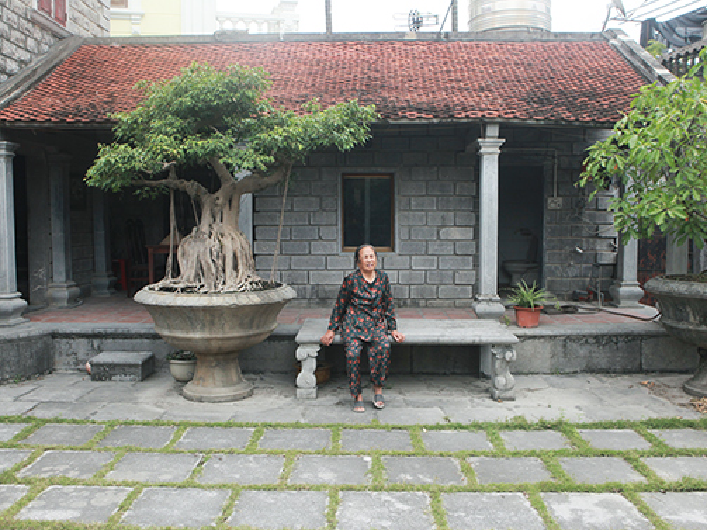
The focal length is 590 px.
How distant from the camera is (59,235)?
9.20 m

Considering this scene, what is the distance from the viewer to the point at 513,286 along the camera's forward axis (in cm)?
1041

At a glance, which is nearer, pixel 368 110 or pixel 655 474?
pixel 655 474

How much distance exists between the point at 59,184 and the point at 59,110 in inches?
85.3

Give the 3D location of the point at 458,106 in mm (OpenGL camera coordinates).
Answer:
(1324, 1997, -7383)

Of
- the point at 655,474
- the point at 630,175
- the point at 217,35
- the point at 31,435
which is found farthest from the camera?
the point at 217,35

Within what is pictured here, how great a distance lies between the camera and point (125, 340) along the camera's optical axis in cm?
701

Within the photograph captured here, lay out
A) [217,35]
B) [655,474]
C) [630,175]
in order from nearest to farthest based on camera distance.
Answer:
[655,474] < [630,175] < [217,35]

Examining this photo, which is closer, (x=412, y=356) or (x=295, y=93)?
(x=412, y=356)

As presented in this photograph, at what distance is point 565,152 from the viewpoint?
367 inches

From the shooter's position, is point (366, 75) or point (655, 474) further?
point (366, 75)

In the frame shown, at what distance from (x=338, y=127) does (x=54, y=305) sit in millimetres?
5749

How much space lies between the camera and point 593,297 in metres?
9.35

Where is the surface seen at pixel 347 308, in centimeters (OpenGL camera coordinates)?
(-6, -42, -575)

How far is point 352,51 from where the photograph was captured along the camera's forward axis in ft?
31.6

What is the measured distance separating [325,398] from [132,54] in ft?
22.4

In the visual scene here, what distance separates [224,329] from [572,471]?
3147mm

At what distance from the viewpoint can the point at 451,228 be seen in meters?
8.96

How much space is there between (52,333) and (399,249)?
15.8ft

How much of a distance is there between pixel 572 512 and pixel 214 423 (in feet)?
9.43

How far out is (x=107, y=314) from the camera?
829 cm

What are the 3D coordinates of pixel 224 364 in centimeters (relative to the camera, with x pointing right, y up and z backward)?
(-127, -98, -583)

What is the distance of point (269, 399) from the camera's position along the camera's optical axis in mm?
5752
